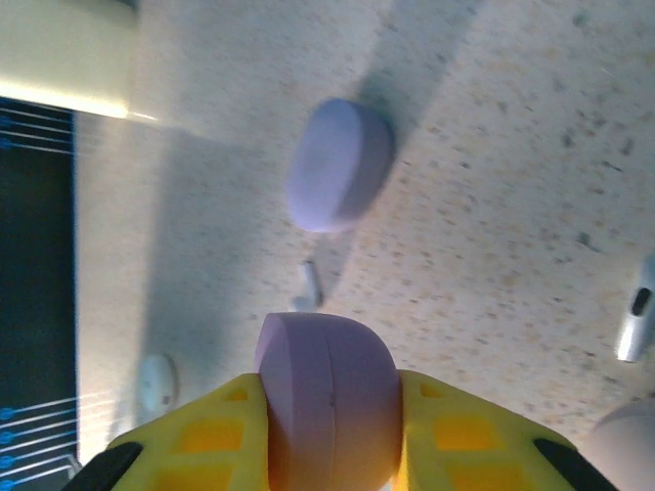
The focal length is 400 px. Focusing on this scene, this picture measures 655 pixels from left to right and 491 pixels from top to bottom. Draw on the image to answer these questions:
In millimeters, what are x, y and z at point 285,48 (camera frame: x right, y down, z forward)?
(-26, -118, 233)

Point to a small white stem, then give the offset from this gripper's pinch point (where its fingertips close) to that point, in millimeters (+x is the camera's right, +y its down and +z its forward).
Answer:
(635,322), offset (78, -16, 10)

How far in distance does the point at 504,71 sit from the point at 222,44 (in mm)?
221

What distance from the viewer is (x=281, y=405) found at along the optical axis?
7.4cm

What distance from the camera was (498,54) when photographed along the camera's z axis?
14.0 centimetres

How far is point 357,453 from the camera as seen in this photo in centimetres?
7.4

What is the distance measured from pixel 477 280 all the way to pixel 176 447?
115 millimetres

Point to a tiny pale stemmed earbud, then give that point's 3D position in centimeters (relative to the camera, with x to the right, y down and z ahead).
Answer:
[308, 285], at (-1.1, 1.9, 20.9)

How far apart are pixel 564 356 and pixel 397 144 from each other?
103 mm

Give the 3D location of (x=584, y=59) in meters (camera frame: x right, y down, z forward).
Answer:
(0.078, -0.058, 0.121)

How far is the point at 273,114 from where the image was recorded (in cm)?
24.0

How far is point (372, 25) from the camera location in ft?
0.603

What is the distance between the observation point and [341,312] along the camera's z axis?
198mm

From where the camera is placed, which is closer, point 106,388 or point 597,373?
point 597,373

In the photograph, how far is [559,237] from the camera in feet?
0.414

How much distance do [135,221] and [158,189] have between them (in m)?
0.070

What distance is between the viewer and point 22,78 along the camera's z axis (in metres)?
0.380

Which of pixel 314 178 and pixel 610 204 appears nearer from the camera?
pixel 610 204
